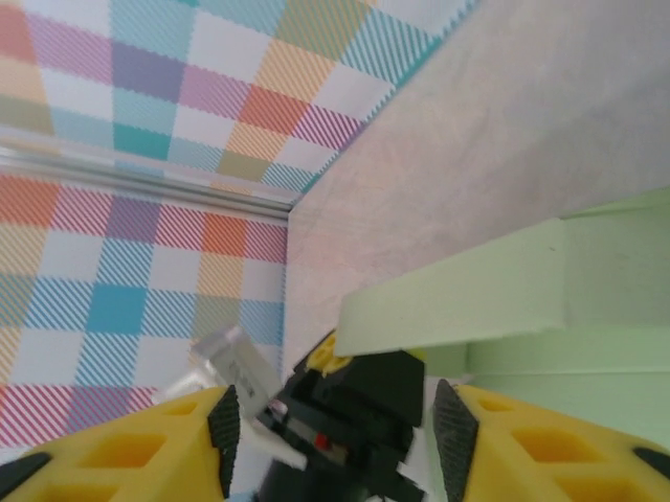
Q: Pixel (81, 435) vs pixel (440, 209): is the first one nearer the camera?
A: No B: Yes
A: B
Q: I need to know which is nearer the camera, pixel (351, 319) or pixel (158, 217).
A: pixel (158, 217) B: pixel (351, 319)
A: B
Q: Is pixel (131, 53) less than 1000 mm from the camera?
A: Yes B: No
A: A
